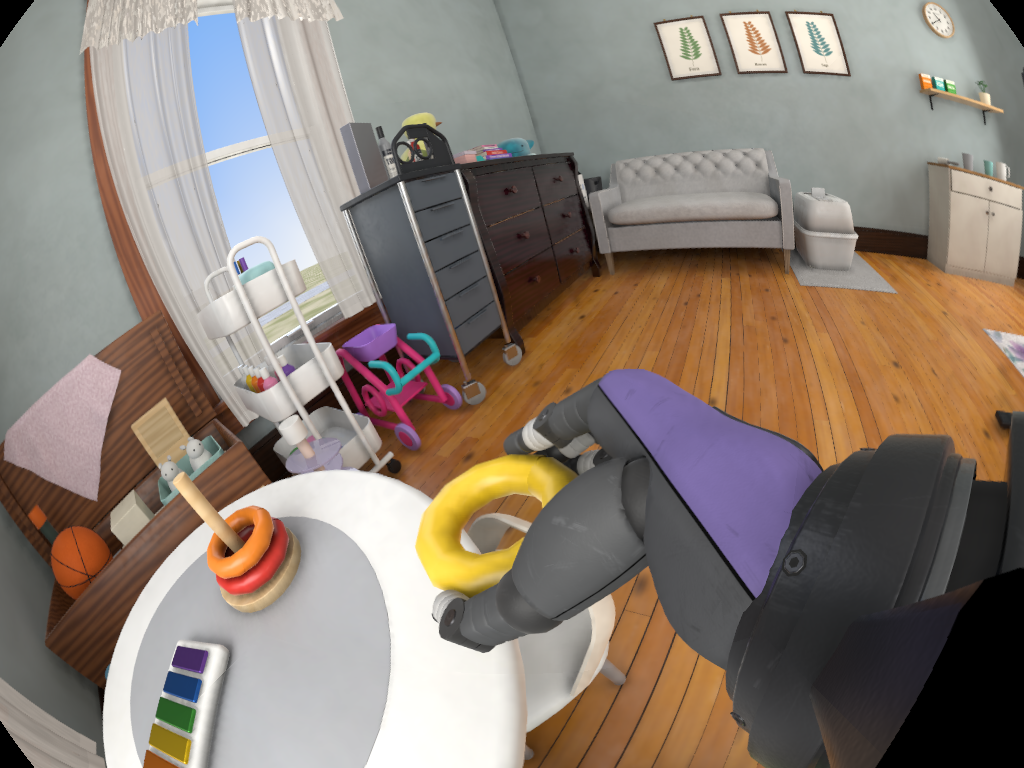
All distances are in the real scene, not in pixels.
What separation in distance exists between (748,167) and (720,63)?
878 millimetres

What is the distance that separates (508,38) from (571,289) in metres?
2.432

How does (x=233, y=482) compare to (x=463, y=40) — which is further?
(x=463, y=40)

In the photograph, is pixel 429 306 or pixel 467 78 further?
pixel 467 78

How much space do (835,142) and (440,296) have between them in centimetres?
295.4

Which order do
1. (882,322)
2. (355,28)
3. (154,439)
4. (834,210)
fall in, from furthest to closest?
(834,210), (355,28), (882,322), (154,439)

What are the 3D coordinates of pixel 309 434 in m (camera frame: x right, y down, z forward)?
(-0.772, 0.192, 1.255)

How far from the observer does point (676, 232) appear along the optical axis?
1979mm

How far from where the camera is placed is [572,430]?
15.1 cm

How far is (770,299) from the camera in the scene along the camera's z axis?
1511 mm

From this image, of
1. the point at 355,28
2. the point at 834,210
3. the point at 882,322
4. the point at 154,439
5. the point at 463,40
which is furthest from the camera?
the point at 463,40

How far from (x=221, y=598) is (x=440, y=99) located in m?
2.526

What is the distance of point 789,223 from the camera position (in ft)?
5.057

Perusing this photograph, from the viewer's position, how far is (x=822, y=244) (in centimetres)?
156.3

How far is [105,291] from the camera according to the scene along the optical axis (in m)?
0.651

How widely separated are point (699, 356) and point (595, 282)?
1.203m

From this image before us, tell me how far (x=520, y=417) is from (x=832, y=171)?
2.869 m

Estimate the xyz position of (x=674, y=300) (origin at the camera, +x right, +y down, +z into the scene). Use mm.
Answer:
(848, -436, 1769)

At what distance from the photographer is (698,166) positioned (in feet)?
6.692

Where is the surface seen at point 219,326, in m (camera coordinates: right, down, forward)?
(-0.725, -0.142, 0.707)

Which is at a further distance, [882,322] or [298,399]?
[882,322]

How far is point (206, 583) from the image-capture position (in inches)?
11.77

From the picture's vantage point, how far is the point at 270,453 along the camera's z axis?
124.7 centimetres
